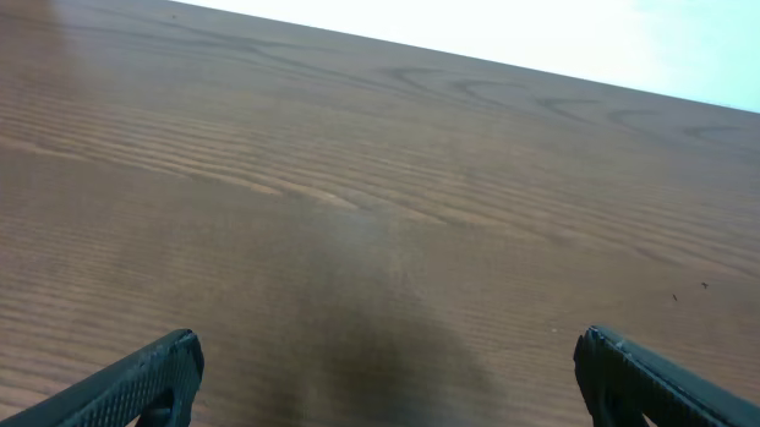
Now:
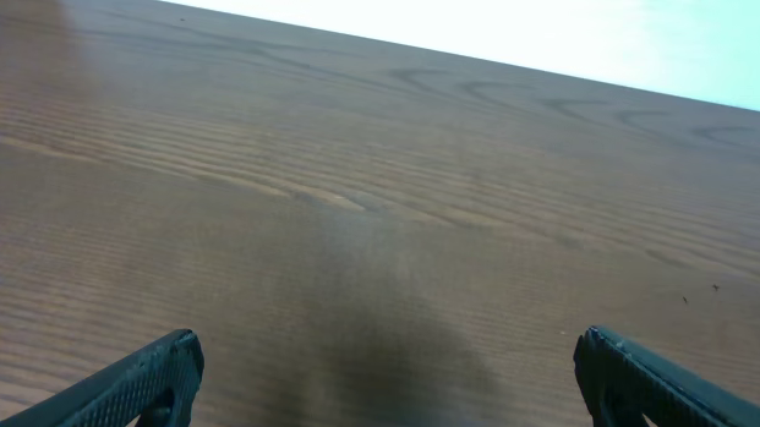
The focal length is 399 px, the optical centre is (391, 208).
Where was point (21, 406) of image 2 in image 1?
[10, 407]
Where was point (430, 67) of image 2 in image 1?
[423, 66]
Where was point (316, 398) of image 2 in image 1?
[308, 397]
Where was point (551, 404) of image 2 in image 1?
[543, 401]
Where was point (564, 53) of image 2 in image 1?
[557, 52]
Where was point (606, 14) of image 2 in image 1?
[598, 13]
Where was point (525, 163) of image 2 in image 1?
[518, 162]
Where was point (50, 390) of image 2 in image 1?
[38, 391]
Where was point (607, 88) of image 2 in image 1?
[600, 88]
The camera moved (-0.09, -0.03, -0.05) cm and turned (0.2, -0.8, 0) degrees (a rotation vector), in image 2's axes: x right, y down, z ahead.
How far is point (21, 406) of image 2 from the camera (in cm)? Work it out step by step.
In image 1: (10, 407)
Lens distortion: small
With the camera's turn undone = (10, 407) rotated by (-0.2, 0.8, 0) degrees = (20, 406)
Parallax in x = 20 − 21 = -1 px, too small to triangulate
Depth ≈ 19.4 cm
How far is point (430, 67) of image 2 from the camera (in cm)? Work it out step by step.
In image 1: (423, 66)
Lens distortion: small
With the camera's turn undone = (423, 66) rotated by (-0.2, 0.8, 0) degrees = (429, 67)
Parallax in x = 429 − 430 = -1 px, too small to triangulate
Depth ≈ 53.1 cm
